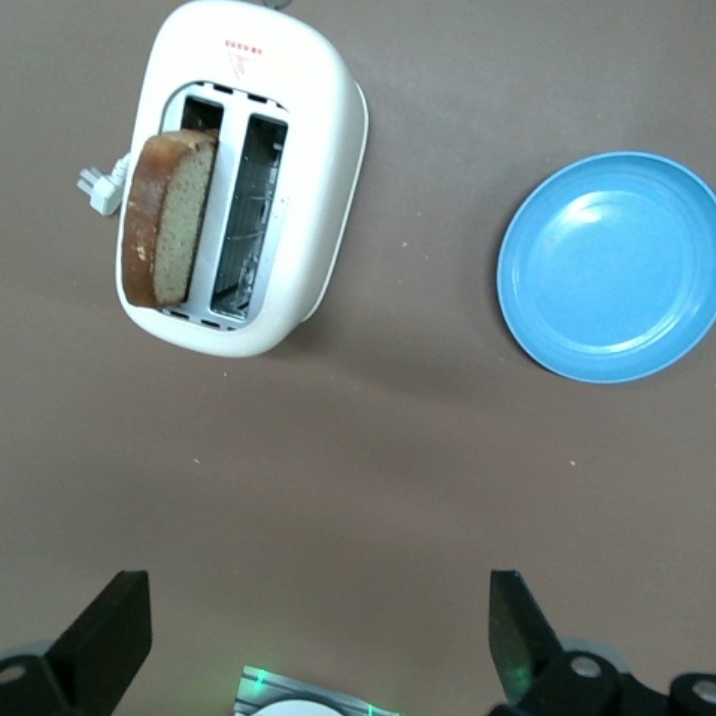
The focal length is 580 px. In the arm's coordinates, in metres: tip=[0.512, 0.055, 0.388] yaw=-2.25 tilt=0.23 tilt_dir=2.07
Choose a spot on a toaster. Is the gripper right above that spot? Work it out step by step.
Toaster: pixel (309, 90)
Spot straight below the gripper: (383, 307)
Offset right in the picture ≈ -0.036 m
Offset up in the picture ≈ 0.165 m
Picture right, in the arm's axes = (cos(yaw), sin(yaw)) = (cos(-2.25), sin(-2.25)) = (-0.628, -0.778)
Picture up, in the arm's axes = (-sin(yaw), cos(yaw)) = (0.778, -0.628)
Move = offset right * picture right + offset up * picture up = -0.036 * (-0.628, -0.778) + 0.165 * (0.778, -0.628) = (0.151, -0.076) m
New position = tip + move = (0.512, 0.055) + (0.151, -0.076) = (0.663, -0.021) m
Length of the move = sqrt(0.151^2 + (-0.076)^2) = 0.169 m
Lined up (within 0.02 m)? 0.169 >= 0.02, so no
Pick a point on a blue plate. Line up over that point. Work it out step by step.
Blue plate: pixel (613, 264)
Spot straight below the gripper: (383, 307)
Offset right in the picture ≈ 0.203 m
Offset up in the picture ≈ 0.039 m
Picture right, in the arm's axes = (cos(yaw), sin(yaw)) = (cos(-2.25), sin(-2.25)) = (-0.628, -0.778)
Picture up, in the arm's axes = (-sin(yaw), cos(yaw)) = (0.778, -0.628)
Move = offset right * picture right + offset up * picture up = 0.203 * (-0.628, -0.778) + 0.039 * (0.778, -0.628) = (-0.097, -0.182) m
New position = tip + move = (0.512, 0.055) + (-0.097, -0.182) = (0.415, -0.127) m
Length of the move = sqrt((-0.097)^2 + (-0.182)^2) = 0.206 m
Lined up before moving (within 0.02 m)? 0.206 >= 0.02, so no
